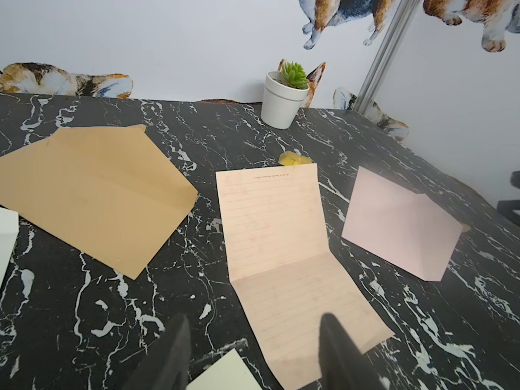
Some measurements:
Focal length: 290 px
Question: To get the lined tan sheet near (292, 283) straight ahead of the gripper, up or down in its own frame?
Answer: Down.

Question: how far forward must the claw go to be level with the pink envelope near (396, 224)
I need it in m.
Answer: About 0.295 m.

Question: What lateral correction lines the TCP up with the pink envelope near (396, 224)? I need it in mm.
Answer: Right: 214 mm.

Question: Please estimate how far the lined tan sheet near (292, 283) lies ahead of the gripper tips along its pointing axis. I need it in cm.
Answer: About 15.8 cm.

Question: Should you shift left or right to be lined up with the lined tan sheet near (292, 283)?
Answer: Right.

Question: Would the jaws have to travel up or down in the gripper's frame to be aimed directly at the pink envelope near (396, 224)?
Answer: Down.

